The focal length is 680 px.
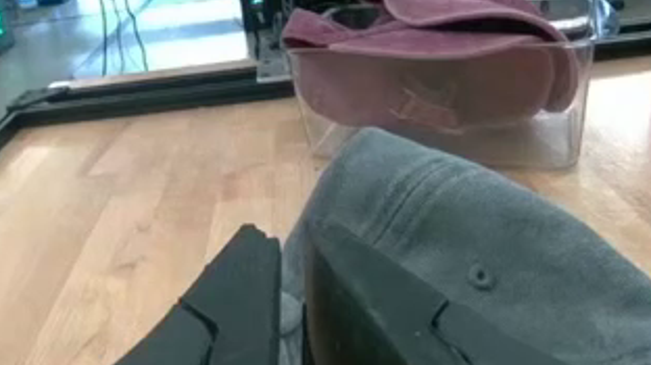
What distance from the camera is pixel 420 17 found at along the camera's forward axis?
512 millimetres

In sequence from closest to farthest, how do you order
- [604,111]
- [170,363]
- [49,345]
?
[170,363]
[49,345]
[604,111]

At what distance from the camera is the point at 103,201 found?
0.560m

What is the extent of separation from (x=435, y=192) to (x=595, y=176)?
1.079 ft

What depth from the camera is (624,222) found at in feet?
1.525

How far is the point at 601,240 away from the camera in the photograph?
0.682ft

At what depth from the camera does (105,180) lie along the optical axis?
0.599m

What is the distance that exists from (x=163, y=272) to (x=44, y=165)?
0.266 metres

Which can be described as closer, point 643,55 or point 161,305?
point 161,305

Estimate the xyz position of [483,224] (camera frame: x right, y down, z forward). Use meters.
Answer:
(0.048, 0.012, 0.222)

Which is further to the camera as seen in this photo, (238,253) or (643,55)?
(643,55)

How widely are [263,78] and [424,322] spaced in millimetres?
701

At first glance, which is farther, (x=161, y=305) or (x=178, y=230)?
(x=178, y=230)

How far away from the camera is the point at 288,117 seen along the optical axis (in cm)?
68.8

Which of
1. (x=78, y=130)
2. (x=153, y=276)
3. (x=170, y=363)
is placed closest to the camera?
(x=170, y=363)

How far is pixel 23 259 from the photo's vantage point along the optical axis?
486mm

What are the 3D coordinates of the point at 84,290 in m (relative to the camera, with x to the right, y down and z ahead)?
(-0.163, 0.074, 0.443)

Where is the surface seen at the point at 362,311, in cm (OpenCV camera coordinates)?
(0.4, 1.4, 7.7)

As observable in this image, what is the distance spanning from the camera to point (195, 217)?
0.519 metres

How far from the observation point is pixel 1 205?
22.45 inches

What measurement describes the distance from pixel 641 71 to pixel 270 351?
0.716 meters

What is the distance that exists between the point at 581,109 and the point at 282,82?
32.4 centimetres

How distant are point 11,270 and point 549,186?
0.394m
